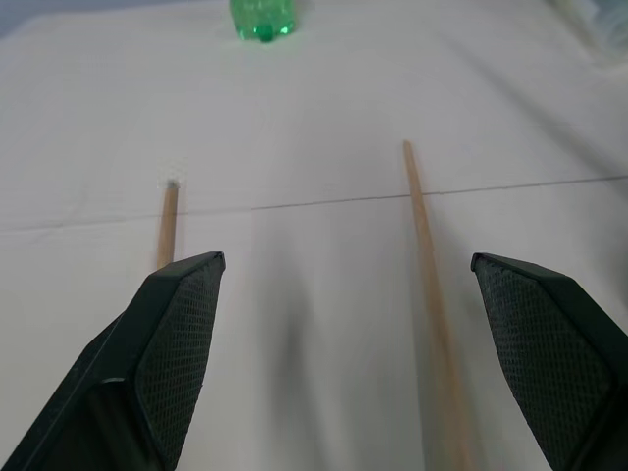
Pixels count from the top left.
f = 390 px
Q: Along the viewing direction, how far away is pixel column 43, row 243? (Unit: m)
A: Approx. 0.212 m
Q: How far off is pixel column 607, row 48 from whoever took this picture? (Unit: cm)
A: Approx. 30.5 cm
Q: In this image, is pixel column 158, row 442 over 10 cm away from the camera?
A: No
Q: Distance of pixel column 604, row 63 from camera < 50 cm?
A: Yes
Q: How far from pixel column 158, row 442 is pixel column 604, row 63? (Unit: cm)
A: Approx. 38.0 cm
